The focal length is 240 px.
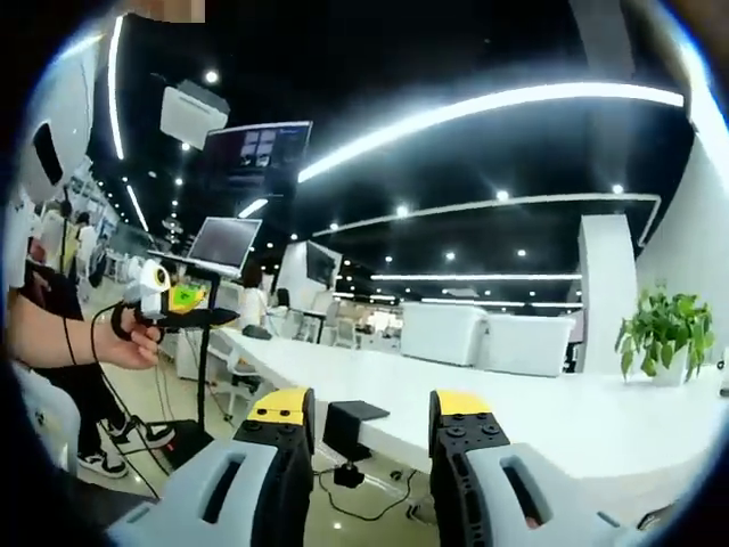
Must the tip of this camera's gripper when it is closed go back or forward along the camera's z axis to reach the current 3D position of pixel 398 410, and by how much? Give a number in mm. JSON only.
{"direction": "forward", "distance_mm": 136}

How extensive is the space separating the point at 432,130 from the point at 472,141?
459 millimetres

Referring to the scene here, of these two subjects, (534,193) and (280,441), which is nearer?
(280,441)

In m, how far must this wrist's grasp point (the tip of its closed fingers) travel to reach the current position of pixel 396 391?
0.29

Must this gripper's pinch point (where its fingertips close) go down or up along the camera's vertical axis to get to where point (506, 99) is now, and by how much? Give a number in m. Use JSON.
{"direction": "up", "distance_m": 1.394}

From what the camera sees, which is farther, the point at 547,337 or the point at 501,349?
the point at 501,349

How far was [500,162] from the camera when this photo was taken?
7.690ft

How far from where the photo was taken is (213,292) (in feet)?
2.63

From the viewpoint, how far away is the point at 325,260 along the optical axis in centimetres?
247.7

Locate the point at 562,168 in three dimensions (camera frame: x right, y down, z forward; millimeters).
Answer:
(2214, -1262, 2007)

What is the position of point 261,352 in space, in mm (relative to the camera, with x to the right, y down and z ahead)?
(-237, 163, 443)

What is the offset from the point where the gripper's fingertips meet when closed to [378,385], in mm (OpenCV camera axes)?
(-5, 145, 274)

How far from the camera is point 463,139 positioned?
2223 millimetres

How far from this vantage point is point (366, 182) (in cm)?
336.3

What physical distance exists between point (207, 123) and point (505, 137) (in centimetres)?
322.5

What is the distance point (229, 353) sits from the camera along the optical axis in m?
1.25

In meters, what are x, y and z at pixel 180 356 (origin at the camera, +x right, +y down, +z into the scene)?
(-1.631, 0.685, 1.434)

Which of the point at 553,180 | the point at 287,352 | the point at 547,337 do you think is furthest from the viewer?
the point at 553,180

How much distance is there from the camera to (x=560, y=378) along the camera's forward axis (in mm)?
640

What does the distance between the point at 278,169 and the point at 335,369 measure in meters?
0.80

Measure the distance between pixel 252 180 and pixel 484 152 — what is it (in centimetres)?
247.1

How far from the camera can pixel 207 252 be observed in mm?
834

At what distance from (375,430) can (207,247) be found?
100.2 centimetres

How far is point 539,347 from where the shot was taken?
772 millimetres

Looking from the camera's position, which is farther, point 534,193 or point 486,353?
point 534,193

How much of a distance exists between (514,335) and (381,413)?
2.782 feet

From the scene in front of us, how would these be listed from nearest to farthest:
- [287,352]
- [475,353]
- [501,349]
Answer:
1. [287,352]
2. [501,349]
3. [475,353]
